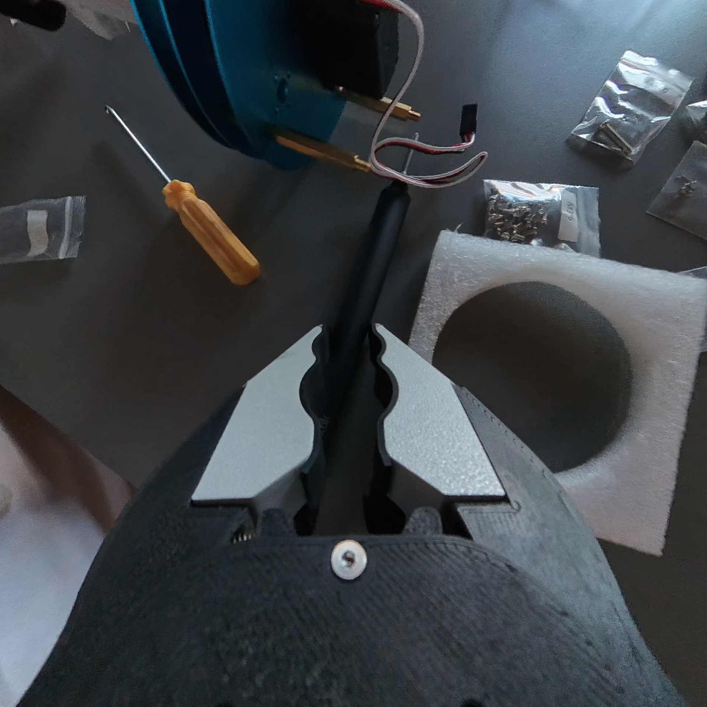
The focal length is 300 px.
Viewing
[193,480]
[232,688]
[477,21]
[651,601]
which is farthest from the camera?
[477,21]

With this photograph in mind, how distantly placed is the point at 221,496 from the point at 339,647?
3.6 centimetres

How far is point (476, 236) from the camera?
14.7 centimetres

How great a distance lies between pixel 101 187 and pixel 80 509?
183 mm

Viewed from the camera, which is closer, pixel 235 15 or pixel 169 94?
pixel 235 15

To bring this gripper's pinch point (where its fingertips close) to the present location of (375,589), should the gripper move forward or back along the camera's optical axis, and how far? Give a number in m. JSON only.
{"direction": "back", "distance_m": 0.106}

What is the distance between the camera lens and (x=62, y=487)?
0.156m

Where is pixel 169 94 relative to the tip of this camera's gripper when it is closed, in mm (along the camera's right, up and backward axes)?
(-112, 146, -30)

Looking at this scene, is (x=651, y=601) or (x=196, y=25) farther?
(x=651, y=601)

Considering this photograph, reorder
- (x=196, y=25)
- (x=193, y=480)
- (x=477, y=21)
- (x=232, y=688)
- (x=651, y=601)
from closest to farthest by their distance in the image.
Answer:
(x=232, y=688) < (x=193, y=480) < (x=196, y=25) < (x=651, y=601) < (x=477, y=21)

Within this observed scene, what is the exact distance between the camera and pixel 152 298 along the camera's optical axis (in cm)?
16.7

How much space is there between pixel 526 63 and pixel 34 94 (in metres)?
0.303

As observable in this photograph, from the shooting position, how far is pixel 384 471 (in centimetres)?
7.2

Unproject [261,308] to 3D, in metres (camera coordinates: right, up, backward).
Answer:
(-0.050, 0.025, -0.162)

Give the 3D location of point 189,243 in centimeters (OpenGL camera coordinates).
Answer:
(-9.4, 6.3, -17.0)

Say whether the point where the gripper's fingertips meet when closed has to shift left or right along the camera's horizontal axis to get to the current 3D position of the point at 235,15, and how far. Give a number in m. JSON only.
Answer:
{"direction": "left", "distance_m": 0.035}

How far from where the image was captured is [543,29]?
172 millimetres

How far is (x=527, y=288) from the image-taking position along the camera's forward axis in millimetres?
154

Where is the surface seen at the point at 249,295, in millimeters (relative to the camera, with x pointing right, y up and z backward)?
(-57, 32, -163)

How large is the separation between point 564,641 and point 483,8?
11.22 inches

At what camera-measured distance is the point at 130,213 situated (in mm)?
174

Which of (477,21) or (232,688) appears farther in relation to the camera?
(477,21)

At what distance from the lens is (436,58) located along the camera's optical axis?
0.175m

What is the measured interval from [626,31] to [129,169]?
29.9cm

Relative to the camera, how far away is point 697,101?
0.527 feet

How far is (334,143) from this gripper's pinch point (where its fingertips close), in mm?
111

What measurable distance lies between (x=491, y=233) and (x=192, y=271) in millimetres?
165
